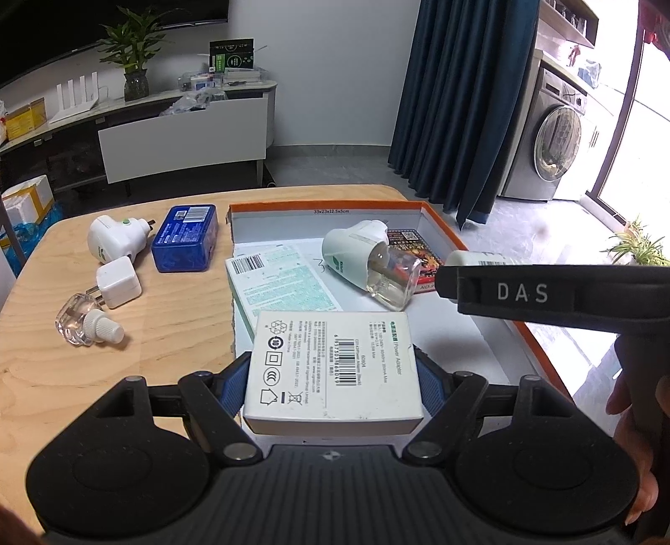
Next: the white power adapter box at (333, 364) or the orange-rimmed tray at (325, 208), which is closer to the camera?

The white power adapter box is closer.

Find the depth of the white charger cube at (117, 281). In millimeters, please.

It's about 237 mm away.

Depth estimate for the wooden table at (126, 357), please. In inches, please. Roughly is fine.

It's roughly 8 in from the lens.

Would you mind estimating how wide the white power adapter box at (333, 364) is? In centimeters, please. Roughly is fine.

7 cm or so.

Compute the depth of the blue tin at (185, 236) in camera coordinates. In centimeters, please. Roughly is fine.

Maybe 28 cm.

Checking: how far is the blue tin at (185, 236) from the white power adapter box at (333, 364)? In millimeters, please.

Roughly 227 mm.

